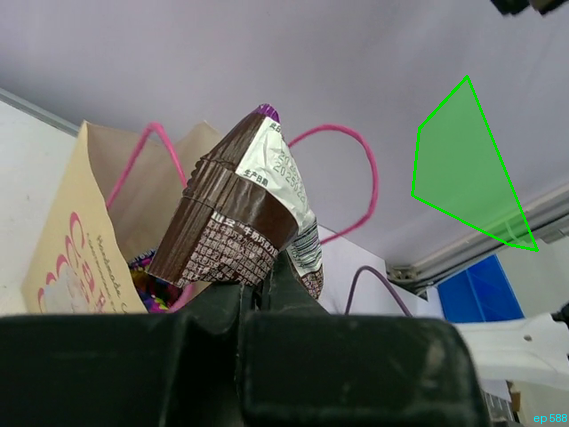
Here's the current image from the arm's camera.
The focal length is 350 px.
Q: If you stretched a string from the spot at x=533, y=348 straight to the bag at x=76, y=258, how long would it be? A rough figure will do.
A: 424 millimetres
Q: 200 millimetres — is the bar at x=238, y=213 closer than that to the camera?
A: yep
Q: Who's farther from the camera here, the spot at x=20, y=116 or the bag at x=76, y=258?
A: the spot at x=20, y=116
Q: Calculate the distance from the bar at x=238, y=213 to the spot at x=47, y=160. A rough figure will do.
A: 490 millimetres
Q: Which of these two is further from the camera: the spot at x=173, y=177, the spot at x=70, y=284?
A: the spot at x=173, y=177
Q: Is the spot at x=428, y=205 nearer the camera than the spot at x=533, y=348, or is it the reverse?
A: the spot at x=533, y=348
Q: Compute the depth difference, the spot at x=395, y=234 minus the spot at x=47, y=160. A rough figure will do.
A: 225 millimetres
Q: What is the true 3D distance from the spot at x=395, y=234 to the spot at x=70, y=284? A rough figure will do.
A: 590 millimetres
